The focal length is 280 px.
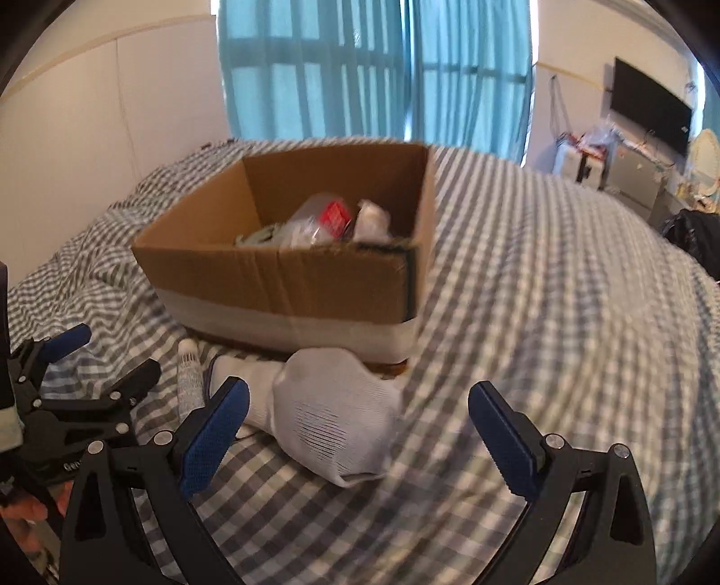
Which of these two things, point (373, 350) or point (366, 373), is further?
point (373, 350)

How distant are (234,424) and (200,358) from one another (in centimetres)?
15.8

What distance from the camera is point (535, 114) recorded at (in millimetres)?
1283

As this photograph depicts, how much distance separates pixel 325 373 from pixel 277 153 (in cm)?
24.7

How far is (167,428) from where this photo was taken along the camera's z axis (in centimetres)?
15.3

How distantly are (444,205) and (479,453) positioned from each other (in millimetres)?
300

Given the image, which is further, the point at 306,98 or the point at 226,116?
the point at 306,98

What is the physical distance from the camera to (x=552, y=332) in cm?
17.5

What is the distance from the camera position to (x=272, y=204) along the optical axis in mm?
311

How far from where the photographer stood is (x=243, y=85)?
2.262ft

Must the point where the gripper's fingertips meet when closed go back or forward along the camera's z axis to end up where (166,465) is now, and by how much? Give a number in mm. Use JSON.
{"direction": "back", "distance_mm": 80}

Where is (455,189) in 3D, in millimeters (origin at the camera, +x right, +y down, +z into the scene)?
(136, -159, 355)

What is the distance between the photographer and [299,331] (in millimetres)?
164

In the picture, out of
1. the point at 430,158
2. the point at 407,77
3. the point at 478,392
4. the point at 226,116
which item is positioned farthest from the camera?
the point at 407,77

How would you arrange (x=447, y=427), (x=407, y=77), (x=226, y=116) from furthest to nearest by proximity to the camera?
(x=407, y=77)
(x=226, y=116)
(x=447, y=427)

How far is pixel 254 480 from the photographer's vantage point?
13.6cm

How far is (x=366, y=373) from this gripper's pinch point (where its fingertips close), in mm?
13

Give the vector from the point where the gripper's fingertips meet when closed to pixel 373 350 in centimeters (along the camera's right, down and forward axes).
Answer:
(0.7, -0.7, 3.4)

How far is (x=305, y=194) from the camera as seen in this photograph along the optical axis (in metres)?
0.29

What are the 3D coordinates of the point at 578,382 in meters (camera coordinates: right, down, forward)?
(0.148, 0.055, 0.138)

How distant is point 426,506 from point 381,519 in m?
0.03

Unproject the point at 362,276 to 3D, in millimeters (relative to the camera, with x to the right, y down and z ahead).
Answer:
(2, -11, 124)

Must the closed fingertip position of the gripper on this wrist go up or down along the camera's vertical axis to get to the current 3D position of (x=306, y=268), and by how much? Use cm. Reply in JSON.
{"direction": "up", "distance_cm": 5.2}

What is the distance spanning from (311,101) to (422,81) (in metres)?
1.17

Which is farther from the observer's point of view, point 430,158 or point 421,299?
point 430,158

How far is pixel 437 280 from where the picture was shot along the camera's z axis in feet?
0.84

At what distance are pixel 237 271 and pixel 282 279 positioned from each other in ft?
0.09
